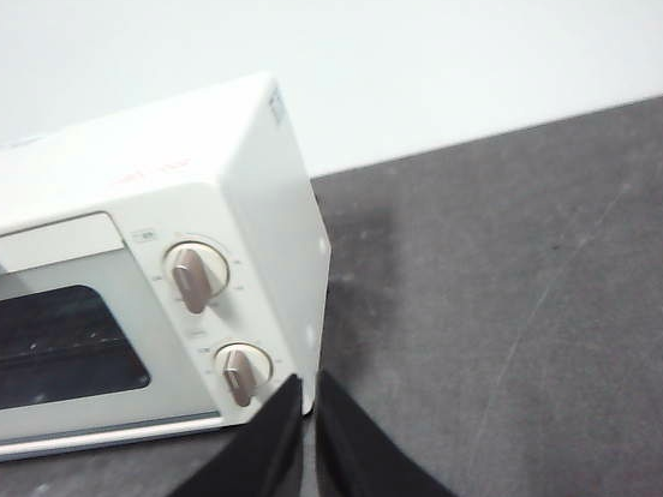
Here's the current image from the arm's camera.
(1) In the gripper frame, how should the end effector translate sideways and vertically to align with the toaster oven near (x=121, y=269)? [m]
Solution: In the gripper frame, pointing the fingers straight at the toaster oven near (x=121, y=269) calls for a shift of 0.105 m to the left and 0.045 m down.
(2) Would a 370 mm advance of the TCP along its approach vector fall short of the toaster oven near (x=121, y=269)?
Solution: no
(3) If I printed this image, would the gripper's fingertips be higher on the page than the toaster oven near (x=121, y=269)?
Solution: No.
